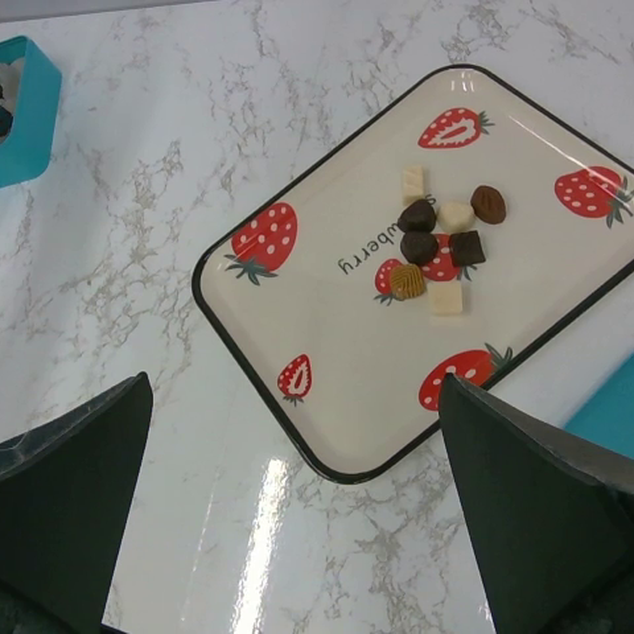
teleop here, will the strawberry-printed tray fit between the pads at 50 cm open? Reply YES or NO.
Answer: YES
Which would the camera see as farther away: the teal box at pixel (15, 161) or the chocolate at pixel (420, 217)?
Answer: The teal box
